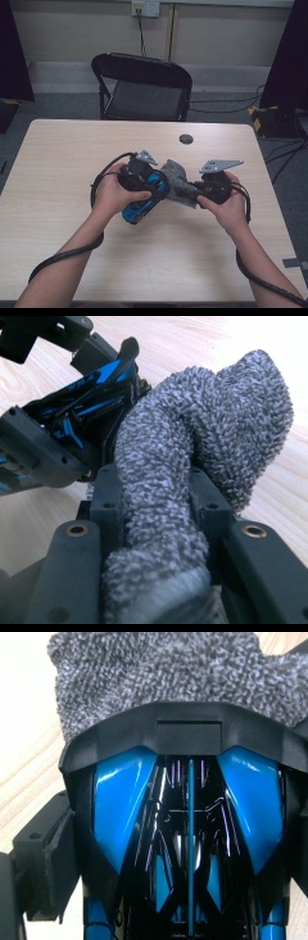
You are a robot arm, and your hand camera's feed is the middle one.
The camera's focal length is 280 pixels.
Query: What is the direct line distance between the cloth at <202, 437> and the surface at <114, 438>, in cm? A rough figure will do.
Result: ~4 centimetres
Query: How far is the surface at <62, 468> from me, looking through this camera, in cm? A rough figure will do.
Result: ~11 centimetres
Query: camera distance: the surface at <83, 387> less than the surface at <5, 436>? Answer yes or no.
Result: No
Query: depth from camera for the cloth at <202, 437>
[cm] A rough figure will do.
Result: ~9 centimetres
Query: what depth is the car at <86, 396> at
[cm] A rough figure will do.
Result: ~12 centimetres
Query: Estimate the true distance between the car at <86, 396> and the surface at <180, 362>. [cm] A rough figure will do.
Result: ~24 centimetres
